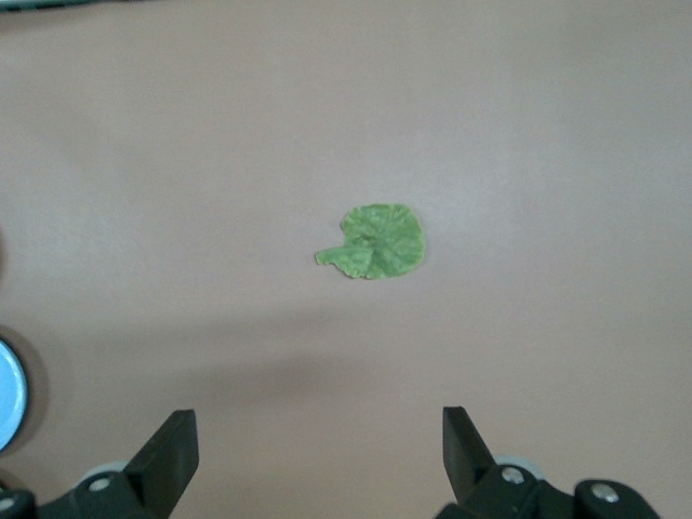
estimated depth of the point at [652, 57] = 22 in.
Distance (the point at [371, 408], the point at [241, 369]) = 7 in.
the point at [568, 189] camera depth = 22 in.
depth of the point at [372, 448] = 23 in.
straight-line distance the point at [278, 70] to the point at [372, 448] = 21 in.
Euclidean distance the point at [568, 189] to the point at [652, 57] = 8 in.
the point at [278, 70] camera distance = 23 in.
